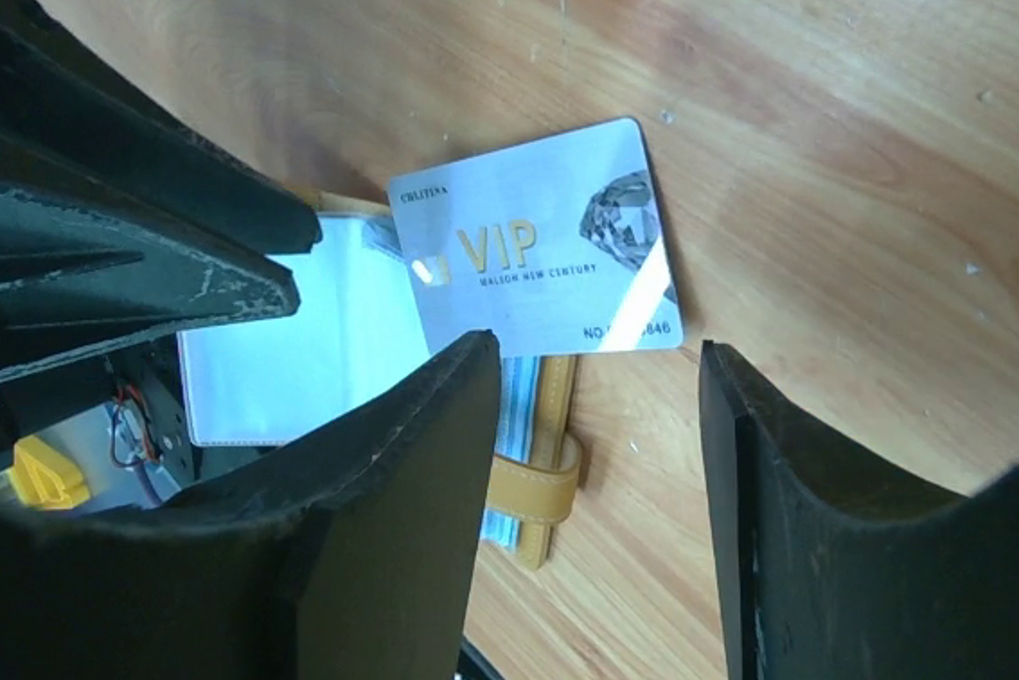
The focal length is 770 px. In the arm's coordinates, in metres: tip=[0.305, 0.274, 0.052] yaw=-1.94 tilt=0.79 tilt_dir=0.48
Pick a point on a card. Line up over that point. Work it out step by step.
Card: pixel (531, 218)
Going straight down, the gripper lands at: (701, 285)
Error right in the picture ≈ -0.045 m
Error up in the picture ≈ 0.009 m
Picture right, in the arm's axes = (cos(yaw), sin(yaw)) = (cos(-1.94), sin(-1.94)) = (-0.361, -0.933)
Picture up, in the arm's axes = (-sin(yaw), cos(yaw)) = (0.933, -0.361)
Move = error right · picture right + error up · picture up = -0.045 · (-0.361, -0.933) + 0.009 · (0.933, -0.361) = (0.025, 0.039) m
New position = tip + move = (0.305, 0.274) + (0.025, 0.039) = (0.330, 0.313) m
Length of the move = √(0.025² + 0.039²) = 0.046 m
Lined up to begin with (within 0.02 m)? 0.046 ≥ 0.02, so no
